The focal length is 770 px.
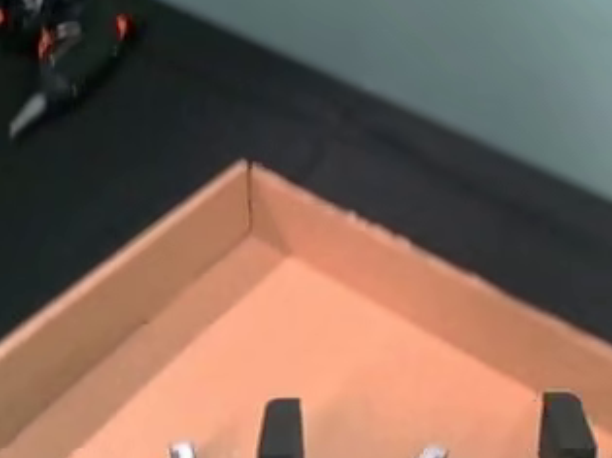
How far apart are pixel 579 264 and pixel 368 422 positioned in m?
0.135

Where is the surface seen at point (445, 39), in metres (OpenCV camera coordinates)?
(0.136, -0.184, 0.725)

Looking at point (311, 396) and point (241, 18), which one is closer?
point (311, 396)

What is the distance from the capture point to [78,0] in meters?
0.434

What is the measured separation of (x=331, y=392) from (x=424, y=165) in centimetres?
14.8

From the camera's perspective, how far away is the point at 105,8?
0.459 meters

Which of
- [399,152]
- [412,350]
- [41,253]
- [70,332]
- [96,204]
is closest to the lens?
[70,332]

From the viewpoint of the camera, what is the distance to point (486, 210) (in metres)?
0.379

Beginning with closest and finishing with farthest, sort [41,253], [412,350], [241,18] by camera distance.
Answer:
[412,350] < [41,253] < [241,18]

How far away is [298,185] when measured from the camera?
1.270ft

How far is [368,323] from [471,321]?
0.045 meters

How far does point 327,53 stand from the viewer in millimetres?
842

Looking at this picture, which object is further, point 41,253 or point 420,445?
point 41,253

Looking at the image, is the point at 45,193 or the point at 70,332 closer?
the point at 70,332

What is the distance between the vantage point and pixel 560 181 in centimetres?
39.5

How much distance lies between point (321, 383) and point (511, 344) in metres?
0.076

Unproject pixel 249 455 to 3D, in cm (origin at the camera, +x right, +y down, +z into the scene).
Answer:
(-1.9, 8.0, 28.2)

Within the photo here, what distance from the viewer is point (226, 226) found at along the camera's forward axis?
341mm

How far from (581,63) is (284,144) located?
0.363 metres

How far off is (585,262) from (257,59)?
0.754 ft

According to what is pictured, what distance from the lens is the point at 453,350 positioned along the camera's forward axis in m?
0.317

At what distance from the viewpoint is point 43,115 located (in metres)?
0.419

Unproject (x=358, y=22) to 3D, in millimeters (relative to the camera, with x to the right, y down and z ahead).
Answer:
(55, -216, 785)
